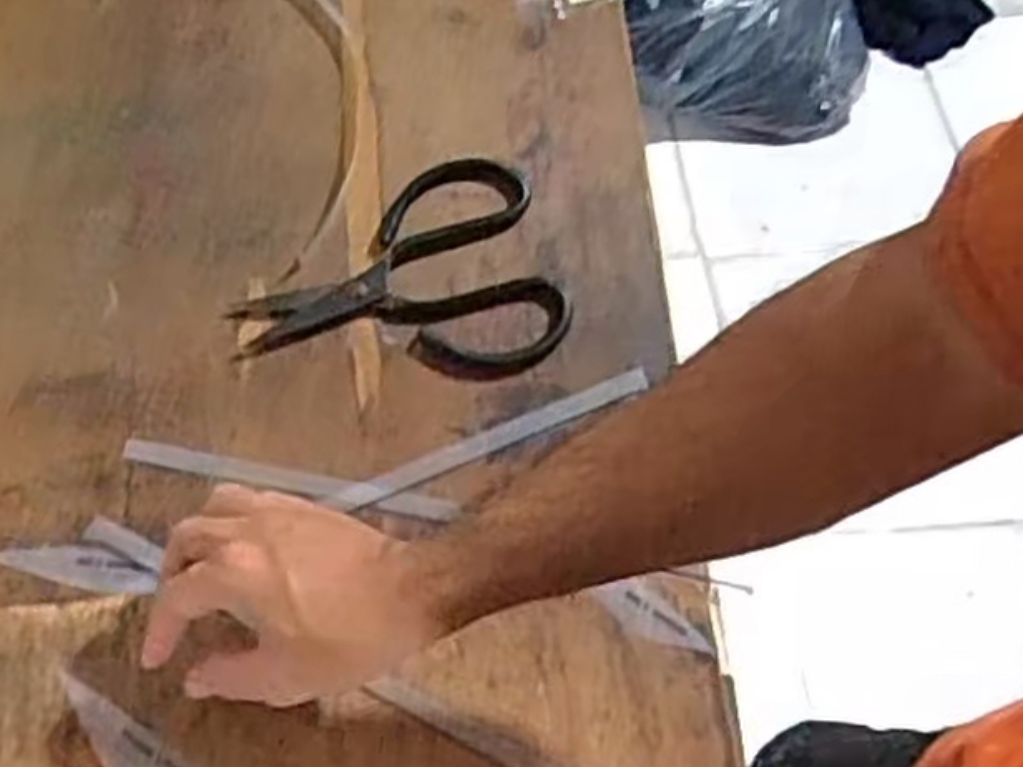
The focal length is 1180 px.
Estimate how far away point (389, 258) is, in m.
0.669
